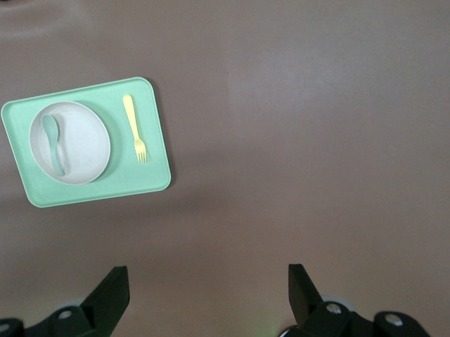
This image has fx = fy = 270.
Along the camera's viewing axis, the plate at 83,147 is 65.2 cm out.
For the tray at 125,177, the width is 26.7 cm.
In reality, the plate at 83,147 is 18.8 cm wide.
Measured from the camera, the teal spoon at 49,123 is 62.9 cm away.
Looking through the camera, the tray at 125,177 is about 66.1 cm away.
